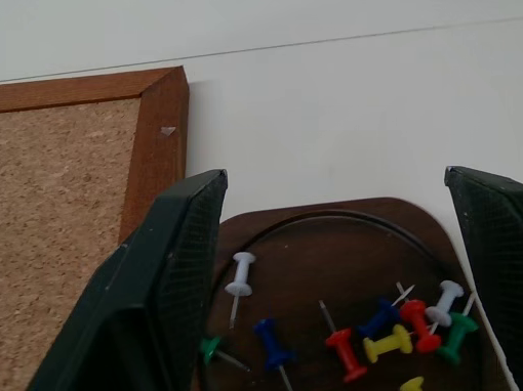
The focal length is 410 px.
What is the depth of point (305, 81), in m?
0.21
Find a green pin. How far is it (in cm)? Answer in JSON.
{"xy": [464, 324], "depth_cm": 12.5}
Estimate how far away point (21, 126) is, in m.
0.18
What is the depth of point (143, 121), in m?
0.18
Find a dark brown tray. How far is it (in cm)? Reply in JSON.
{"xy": [329, 252], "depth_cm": 14.4}
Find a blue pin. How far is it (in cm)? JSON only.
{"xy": [277, 355], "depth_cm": 12.2}
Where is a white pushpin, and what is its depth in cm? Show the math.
Location: (238, 288)
Opposite edges: (234, 326), (242, 252)
Apparent size = sqrt((242 - 234)^2 + (326 - 252)^2) = 74 px
True size: about 2.4 cm
Depth = focal length * true size / apparent size = 410 * 2.4 / 74 = 13.3 cm
